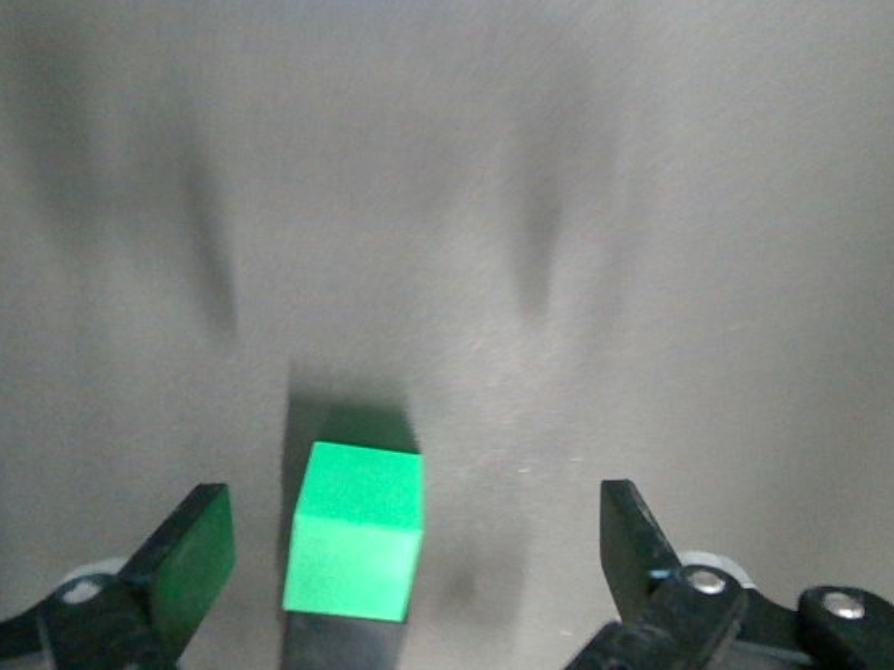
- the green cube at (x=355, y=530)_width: 1.4 inches.
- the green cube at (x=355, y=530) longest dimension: 1.9 inches.
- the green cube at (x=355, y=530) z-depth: 6.6 inches.
